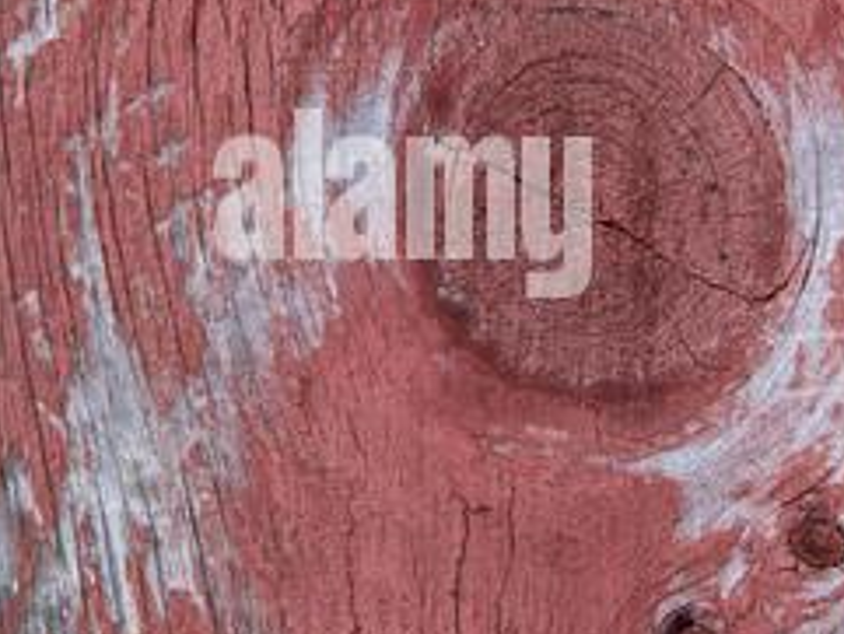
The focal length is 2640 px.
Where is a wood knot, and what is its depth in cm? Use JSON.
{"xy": [639, 204], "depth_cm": 33.2}
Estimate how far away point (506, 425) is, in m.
0.33
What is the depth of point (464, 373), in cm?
33.3
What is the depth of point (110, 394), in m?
0.34
